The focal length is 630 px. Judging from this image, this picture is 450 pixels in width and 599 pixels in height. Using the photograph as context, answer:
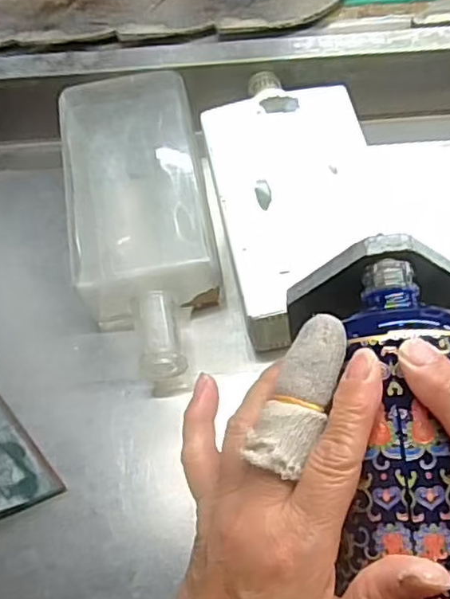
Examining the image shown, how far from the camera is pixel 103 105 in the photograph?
47.8 cm

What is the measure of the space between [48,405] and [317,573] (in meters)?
0.248

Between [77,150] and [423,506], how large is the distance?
33.9 centimetres

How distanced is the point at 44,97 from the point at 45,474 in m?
0.286

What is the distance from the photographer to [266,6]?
1.726 ft

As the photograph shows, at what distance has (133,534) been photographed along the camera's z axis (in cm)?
36.7

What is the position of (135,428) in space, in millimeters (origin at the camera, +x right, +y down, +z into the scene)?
(-55, 83, 398)

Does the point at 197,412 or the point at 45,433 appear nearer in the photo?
the point at 197,412

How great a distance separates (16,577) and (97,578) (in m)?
0.048

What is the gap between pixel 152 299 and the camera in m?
0.407

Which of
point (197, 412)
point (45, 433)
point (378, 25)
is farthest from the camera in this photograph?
point (378, 25)

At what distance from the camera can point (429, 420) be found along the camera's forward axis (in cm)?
23.6

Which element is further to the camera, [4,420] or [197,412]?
[4,420]

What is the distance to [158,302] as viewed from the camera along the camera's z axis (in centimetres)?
40.6

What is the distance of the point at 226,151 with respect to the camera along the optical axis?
1.446ft

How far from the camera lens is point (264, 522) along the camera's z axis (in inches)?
8.95

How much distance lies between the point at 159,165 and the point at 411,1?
25.5cm

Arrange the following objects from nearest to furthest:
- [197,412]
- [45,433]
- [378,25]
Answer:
[197,412] → [45,433] → [378,25]

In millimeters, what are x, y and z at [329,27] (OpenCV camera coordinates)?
(85, -211, 521)

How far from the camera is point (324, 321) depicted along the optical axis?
10.09 inches

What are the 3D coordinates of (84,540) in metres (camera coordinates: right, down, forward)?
(-0.082, 0.144, 0.369)

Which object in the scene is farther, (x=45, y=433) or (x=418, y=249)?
(x=45, y=433)

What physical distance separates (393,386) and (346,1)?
400 mm
